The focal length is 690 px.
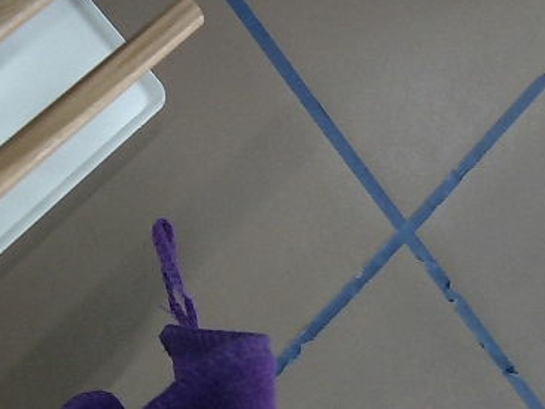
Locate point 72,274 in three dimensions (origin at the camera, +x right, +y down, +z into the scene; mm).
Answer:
(-110, 39, 372)

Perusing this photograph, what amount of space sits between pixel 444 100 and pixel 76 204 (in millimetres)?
259

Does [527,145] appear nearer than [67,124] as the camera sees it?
No

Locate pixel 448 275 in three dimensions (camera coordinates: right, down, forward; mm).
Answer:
(118, 48, 482)

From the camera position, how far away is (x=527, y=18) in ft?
1.703

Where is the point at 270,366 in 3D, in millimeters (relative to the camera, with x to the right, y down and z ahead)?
(-1, 36, 153)

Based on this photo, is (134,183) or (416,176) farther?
(416,176)

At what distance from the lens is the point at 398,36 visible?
470 mm

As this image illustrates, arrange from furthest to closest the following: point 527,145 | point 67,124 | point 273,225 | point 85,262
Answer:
point 527,145
point 273,225
point 85,262
point 67,124

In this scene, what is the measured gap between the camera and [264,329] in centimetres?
42.1

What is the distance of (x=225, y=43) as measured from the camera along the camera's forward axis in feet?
1.365

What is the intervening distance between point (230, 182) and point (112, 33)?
11.0cm

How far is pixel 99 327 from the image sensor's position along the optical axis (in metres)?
0.377

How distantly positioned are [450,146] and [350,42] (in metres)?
0.101

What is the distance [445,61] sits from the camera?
48.6cm

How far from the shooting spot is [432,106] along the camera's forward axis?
0.480m

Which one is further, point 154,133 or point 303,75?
point 303,75

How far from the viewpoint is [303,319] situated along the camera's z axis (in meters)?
0.433

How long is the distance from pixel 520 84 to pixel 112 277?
0.323 meters

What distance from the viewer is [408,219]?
46.9 centimetres

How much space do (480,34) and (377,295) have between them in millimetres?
198

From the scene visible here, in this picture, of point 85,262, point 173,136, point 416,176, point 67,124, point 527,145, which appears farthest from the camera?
point 527,145

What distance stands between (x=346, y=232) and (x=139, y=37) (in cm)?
21.1
